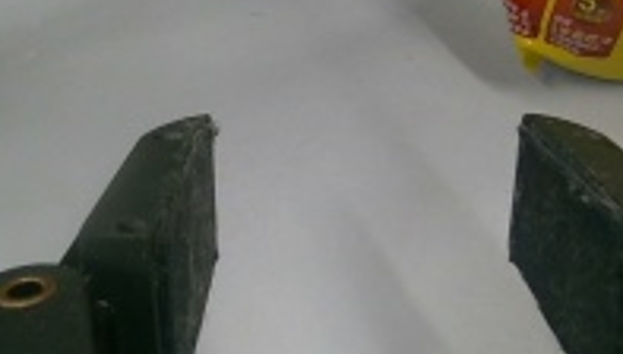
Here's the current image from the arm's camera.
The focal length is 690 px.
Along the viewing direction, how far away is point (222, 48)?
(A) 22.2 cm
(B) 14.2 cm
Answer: (A)
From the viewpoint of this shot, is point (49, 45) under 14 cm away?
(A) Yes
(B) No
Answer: (B)
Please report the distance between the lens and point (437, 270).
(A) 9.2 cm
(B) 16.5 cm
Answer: (B)
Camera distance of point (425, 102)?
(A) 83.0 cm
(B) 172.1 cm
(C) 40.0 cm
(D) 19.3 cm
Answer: (D)
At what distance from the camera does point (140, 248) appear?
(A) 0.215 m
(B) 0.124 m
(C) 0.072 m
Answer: (C)
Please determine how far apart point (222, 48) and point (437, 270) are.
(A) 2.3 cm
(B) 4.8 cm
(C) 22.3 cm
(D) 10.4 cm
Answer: (D)
